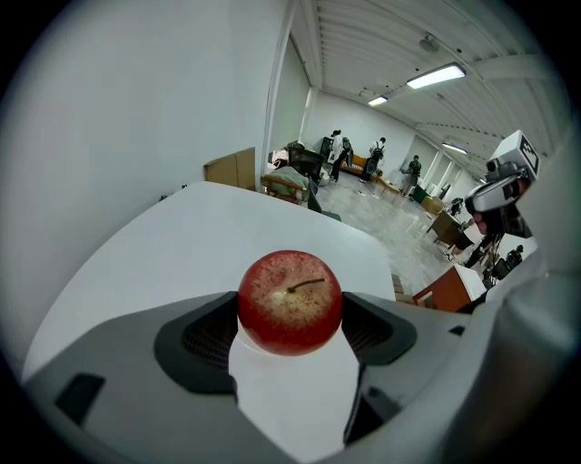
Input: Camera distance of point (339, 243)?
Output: Around 0.29 m.
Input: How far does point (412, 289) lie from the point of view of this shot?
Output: Around 1.48 m.
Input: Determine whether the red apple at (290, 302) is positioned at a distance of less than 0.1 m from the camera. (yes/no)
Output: Yes.
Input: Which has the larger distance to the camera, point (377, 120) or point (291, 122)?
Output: Point (377, 120).
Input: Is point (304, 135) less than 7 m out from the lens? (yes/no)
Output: Yes.
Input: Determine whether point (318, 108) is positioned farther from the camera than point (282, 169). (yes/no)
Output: Yes.
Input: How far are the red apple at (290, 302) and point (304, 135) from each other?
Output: Around 5.14 m.
